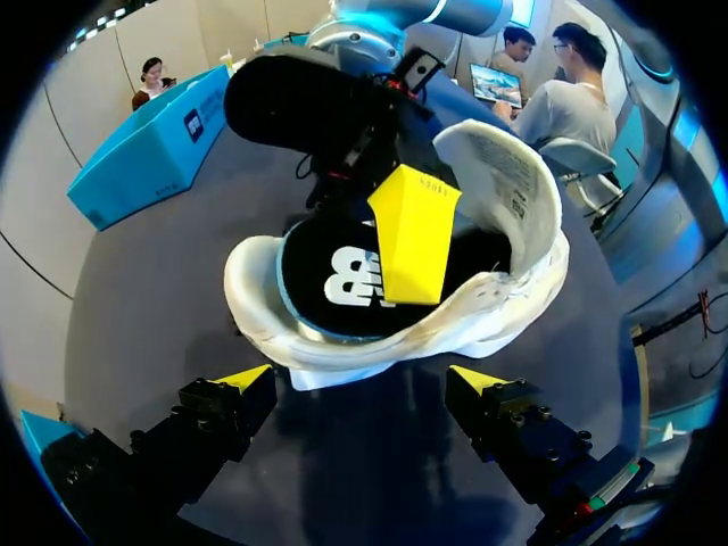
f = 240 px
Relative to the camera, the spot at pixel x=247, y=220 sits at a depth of 26 cm.
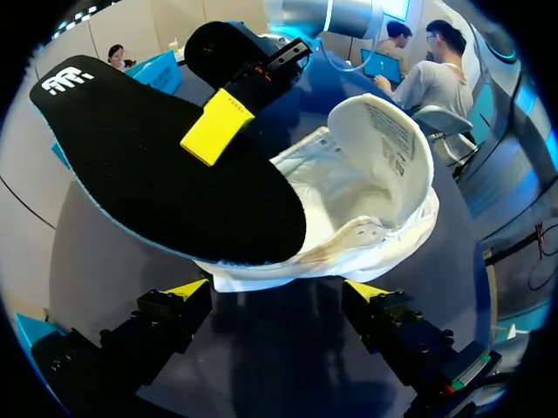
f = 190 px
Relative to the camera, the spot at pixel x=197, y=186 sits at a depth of 8 cm.
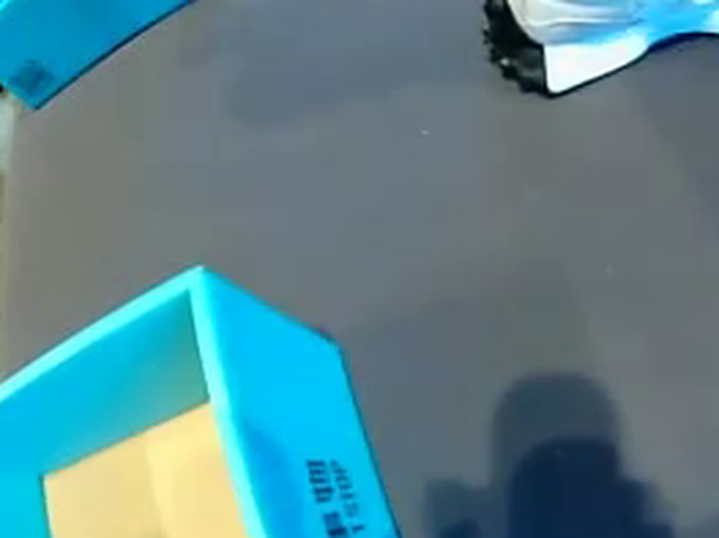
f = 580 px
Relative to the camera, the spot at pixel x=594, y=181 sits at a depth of 33 cm.
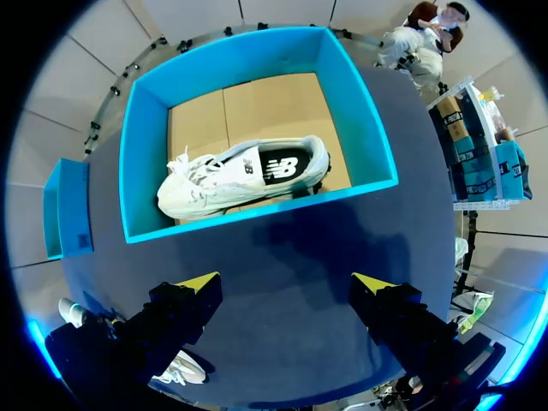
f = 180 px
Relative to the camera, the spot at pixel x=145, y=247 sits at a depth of 32 cm.
